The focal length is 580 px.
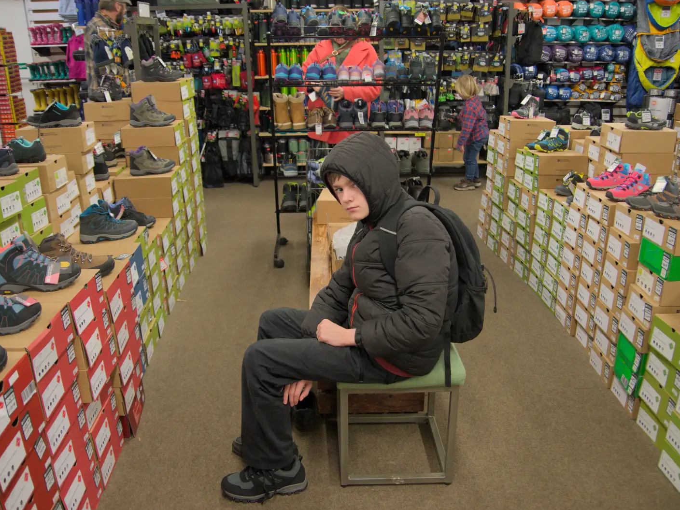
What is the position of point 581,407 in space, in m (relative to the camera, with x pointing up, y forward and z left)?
(-0.71, 2.67, -1.12)

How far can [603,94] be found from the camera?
7.37 meters

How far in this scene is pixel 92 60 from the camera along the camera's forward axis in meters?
4.44

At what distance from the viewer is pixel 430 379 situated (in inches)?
79.1

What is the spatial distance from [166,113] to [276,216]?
115 centimetres

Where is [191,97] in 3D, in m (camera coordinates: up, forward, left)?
(1.27, 4.67, 1.20)

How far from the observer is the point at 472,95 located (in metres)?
6.27

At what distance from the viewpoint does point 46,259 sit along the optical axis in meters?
2.03

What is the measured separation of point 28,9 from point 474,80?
225 inches

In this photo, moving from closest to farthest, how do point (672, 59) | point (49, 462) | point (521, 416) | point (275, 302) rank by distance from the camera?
point (49, 462) → point (521, 416) → point (275, 302) → point (672, 59)

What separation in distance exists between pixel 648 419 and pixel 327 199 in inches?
84.6

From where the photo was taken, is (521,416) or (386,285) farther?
(521,416)

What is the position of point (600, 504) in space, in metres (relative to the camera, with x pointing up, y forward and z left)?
(-0.92, 2.12, -0.96)

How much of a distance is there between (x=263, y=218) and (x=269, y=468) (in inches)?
145

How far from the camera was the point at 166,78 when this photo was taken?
4.30 meters

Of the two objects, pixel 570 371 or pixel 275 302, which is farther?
pixel 275 302

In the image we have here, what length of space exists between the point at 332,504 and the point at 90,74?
3.81 meters

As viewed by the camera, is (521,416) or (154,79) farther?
(154,79)

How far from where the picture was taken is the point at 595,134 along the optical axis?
13.1ft

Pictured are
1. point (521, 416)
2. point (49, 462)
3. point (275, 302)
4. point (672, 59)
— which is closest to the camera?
point (49, 462)

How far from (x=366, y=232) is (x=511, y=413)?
123cm

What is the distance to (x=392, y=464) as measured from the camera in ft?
7.69

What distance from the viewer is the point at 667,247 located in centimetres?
236
